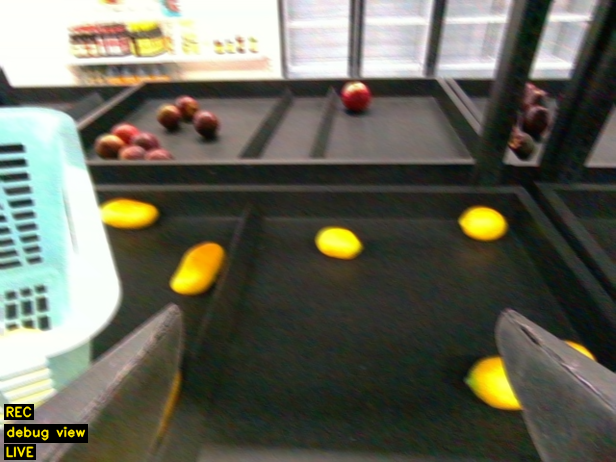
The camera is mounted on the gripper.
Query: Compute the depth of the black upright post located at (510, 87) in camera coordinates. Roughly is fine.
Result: 701mm
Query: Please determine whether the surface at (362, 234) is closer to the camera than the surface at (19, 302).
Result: no
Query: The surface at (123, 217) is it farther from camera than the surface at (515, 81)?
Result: yes
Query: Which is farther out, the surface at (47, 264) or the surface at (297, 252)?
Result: the surface at (297, 252)
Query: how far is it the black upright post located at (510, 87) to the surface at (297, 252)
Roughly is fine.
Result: 504mm
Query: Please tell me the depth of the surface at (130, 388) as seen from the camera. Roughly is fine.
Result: 75mm
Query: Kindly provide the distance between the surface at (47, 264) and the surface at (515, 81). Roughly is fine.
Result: 790mm
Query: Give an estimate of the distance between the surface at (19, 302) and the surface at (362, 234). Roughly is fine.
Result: 581mm
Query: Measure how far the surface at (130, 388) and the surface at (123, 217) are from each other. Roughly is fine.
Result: 830mm
